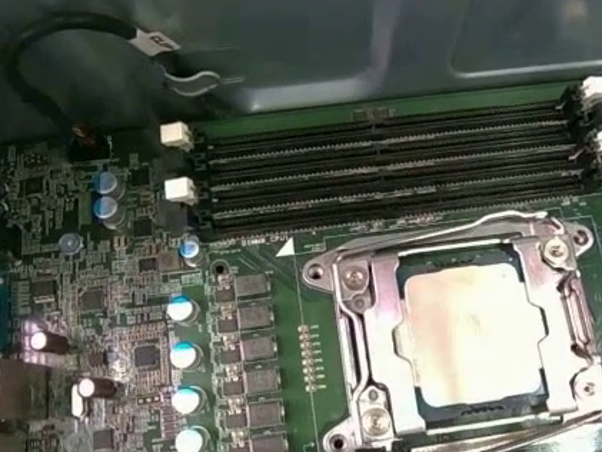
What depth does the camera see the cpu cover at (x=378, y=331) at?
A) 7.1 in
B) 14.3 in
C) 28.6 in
A

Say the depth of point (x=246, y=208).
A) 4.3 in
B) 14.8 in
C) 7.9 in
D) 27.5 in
C

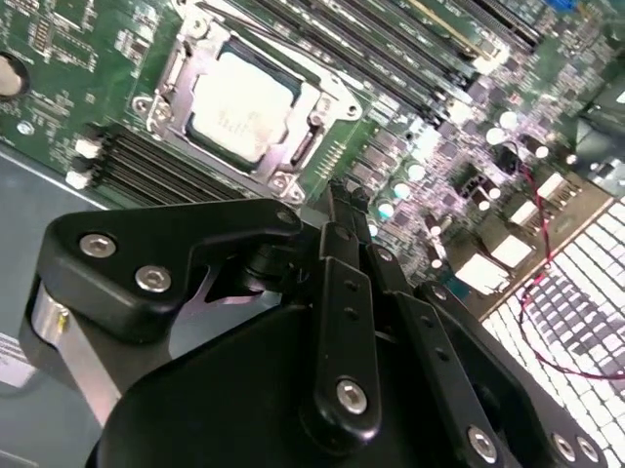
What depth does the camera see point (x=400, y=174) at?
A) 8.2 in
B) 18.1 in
A

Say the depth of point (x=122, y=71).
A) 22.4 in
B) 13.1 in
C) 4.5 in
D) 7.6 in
D

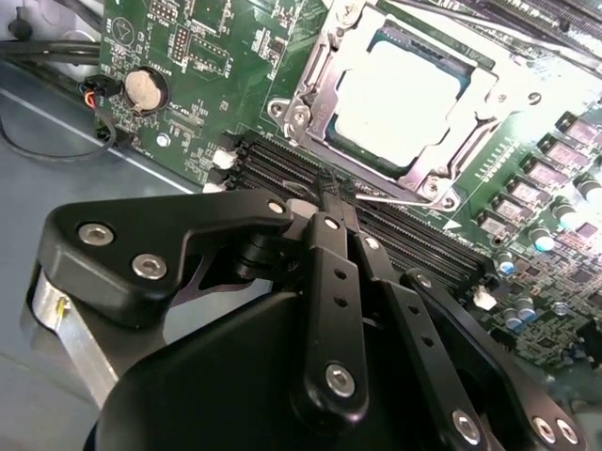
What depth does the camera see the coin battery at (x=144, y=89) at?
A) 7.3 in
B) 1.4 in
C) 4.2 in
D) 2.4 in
A

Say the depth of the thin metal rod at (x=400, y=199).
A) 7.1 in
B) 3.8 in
A

